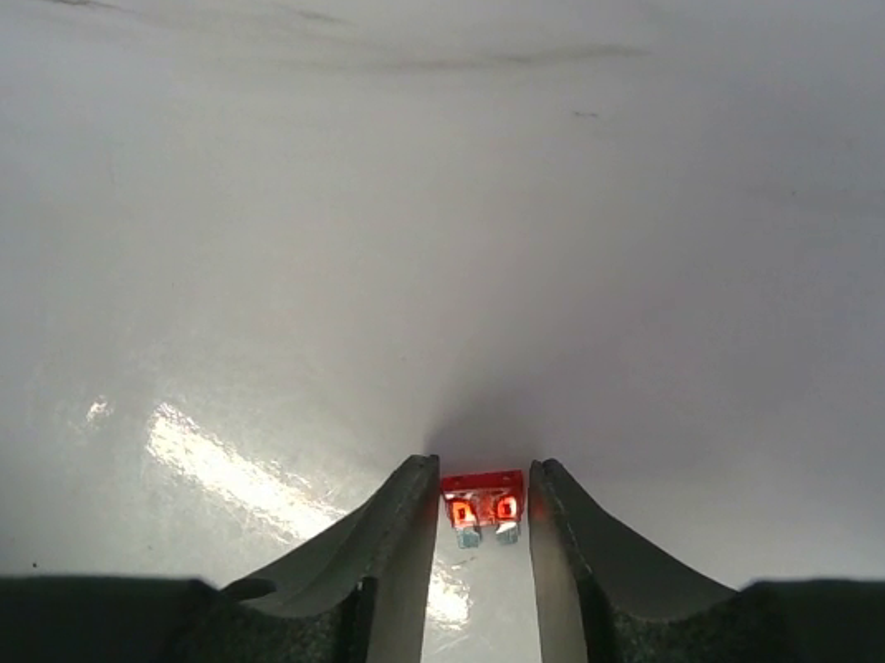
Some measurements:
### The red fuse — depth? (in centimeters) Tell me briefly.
Measured from the camera, the red fuse is 15.0 centimetres away.

